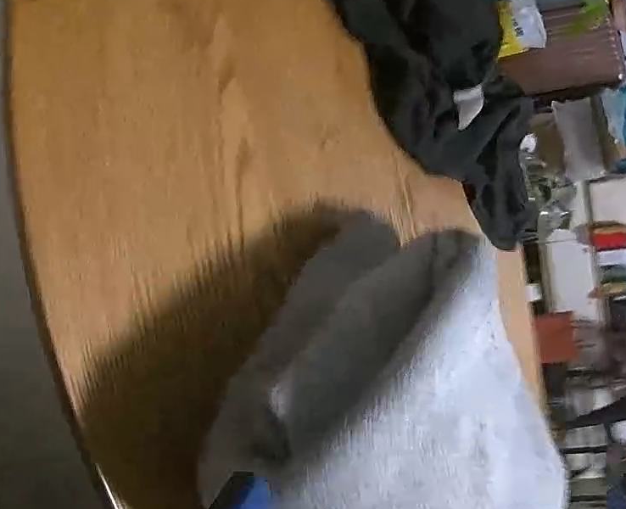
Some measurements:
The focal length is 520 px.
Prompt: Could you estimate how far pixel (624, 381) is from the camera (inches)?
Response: 79.5 in

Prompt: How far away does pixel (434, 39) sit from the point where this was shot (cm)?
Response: 38.0 cm

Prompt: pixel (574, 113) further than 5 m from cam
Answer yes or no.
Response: no

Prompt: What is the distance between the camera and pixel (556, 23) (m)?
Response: 2.161 m

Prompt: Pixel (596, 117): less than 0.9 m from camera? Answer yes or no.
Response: no

